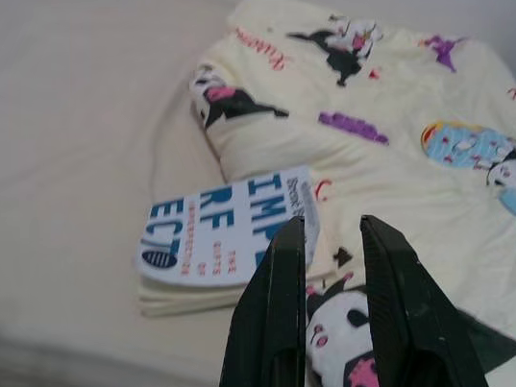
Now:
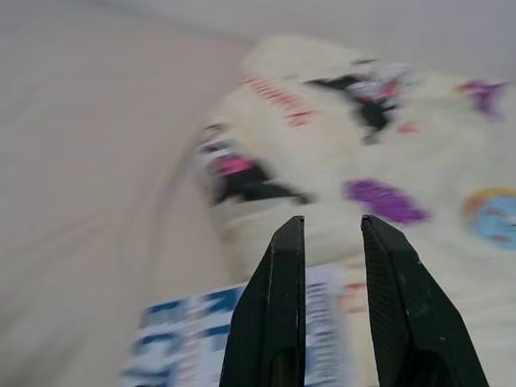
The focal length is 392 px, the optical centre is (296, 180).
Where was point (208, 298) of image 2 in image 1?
[203, 195]
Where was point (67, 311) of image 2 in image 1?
[87, 207]
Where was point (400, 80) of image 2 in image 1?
[370, 34]
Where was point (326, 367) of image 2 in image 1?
hidden
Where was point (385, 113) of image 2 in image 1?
[356, 62]
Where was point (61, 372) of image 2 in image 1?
[87, 248]
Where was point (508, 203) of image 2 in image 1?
[458, 133]
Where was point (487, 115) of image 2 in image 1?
[446, 65]
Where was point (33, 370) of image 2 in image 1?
[64, 246]
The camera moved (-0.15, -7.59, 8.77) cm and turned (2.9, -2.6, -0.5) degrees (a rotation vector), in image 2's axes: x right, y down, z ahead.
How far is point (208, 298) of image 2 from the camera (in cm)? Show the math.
Same point in image 1: (203, 195)
Lens distortion: small
With the camera's turn undone = (203, 195) rotated by (-2.9, 2.6, 0.5) degrees = (221, 214)
Parallax in y = 214 − 298 = -84 px
Pixels from centre = 214 − 180 = 34 px
Depth = (focal length × move down − pixels from centre × move ahead) / parallax = (392 × (-7.59) − 34 × 8.77) / (-84) = (-2975.28 − 298.18) / (-84) = -3273.46 / (-84) = 39.0 cm
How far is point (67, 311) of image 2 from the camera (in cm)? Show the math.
Same point in image 1: (87, 207)
Lens distortion: small
With the camera's turn undone = (87, 207) rotated by (-2.9, 2.6, 0.5) degrees = (108, 224)
Parallax in y = 224 − 311 = -87 px
Pixels from centre = 224 − 180 = 44 px
Depth = (focal length × move down − pixels from centre × move ahead) / parallax = (392 × (-7.59) − 44 × 8.77) / (-87) = (-2975.28 − 385.88) / (-87) = -3361.16 / (-87) = 38.6 cm
